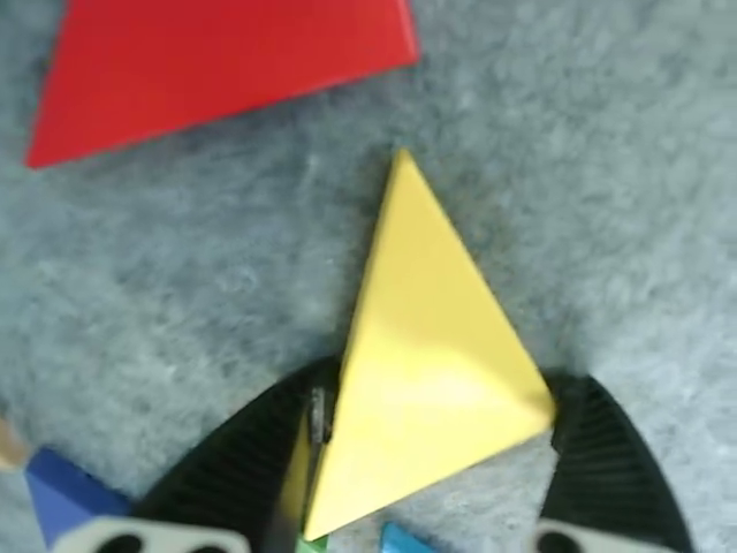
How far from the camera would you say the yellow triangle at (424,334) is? 0.102m from the camera.
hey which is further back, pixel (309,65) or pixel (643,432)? The farther one is pixel (643,432).
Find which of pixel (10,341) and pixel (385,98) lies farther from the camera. I think pixel (10,341).
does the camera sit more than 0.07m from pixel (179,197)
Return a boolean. True
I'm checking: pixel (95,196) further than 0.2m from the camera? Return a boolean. False
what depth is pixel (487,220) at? Roughly 0.100m.
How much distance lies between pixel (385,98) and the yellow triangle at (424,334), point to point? roughly 0.045m
